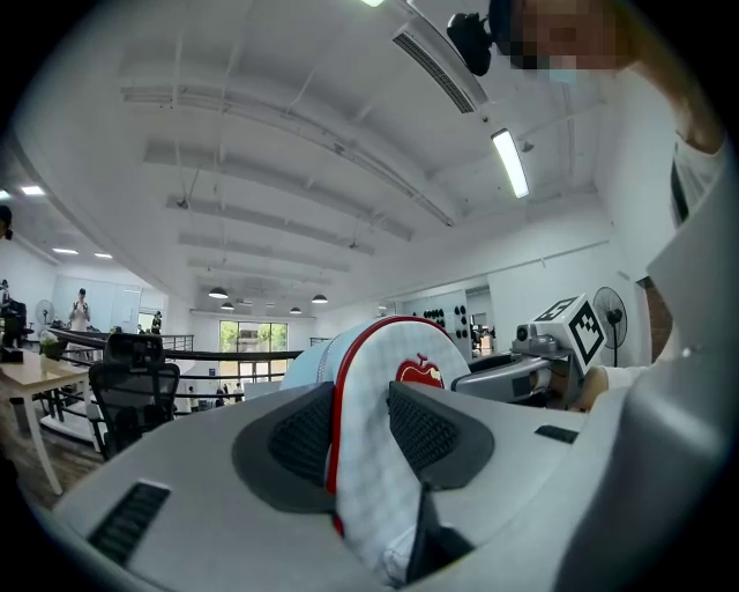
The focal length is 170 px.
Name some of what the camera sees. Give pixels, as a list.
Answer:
- backpack (386,383)

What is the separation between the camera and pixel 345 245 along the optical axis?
5.148 meters

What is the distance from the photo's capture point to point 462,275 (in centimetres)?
370.3

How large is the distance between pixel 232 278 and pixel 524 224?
9.594 m

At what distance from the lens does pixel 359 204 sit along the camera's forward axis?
3.424 metres

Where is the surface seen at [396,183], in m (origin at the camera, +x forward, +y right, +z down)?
(2.571, 0.474, -1.867)

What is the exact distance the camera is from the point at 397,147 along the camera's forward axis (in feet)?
6.639

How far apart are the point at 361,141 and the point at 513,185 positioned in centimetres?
219.9

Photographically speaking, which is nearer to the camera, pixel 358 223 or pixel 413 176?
pixel 413 176

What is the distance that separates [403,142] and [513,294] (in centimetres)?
324.7

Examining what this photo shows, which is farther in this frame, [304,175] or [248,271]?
[248,271]

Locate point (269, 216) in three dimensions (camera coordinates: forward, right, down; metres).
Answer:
(3.708, -2.391, -1.933)

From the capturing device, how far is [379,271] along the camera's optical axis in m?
5.873

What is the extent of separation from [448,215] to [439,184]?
2.724 feet

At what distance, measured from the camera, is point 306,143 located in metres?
1.943

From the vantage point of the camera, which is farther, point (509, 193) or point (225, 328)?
point (225, 328)

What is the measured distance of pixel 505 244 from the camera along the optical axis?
9.687 ft

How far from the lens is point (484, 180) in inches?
95.28
